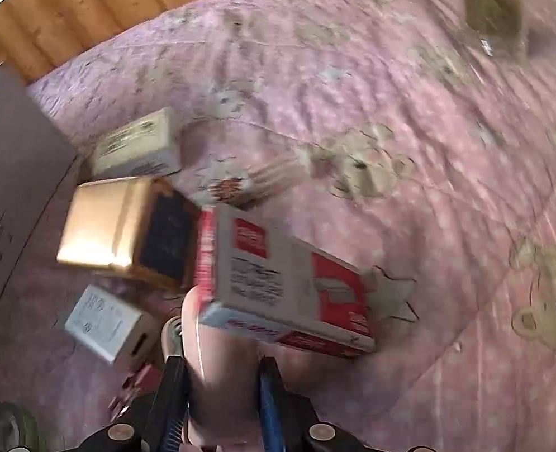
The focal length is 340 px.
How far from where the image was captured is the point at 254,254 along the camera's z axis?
0.339ft

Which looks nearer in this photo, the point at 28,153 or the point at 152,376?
the point at 152,376

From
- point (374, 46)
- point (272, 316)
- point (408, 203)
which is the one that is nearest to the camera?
point (272, 316)

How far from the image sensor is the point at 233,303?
0.09 metres

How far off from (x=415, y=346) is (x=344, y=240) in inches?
2.33

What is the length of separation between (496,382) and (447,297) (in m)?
0.04

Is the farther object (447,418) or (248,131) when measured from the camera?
(248,131)

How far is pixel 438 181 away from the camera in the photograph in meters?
0.17

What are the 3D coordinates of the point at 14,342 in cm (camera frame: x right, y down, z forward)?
(-17.7, 7.4, 17.2)

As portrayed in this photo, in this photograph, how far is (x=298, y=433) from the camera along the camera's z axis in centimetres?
7.4

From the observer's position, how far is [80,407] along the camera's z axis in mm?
137

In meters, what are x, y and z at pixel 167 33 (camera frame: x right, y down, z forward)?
(-0.142, -0.283, 0.420)

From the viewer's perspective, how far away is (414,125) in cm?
19.8

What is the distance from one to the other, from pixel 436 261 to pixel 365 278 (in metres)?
0.04

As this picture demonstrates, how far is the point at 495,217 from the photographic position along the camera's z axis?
0.15 meters

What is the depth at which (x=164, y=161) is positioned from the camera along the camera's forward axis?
0.702 ft

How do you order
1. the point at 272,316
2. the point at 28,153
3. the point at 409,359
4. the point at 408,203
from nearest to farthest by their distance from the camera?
the point at 272,316 < the point at 409,359 < the point at 408,203 < the point at 28,153

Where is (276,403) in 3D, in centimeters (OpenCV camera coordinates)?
(0.1, 4.9, 8.7)

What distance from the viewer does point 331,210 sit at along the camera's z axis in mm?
173

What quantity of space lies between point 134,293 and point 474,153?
20.9cm

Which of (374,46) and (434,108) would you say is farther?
(374,46)

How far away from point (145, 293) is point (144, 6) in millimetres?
556

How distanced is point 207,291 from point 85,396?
0.388 ft
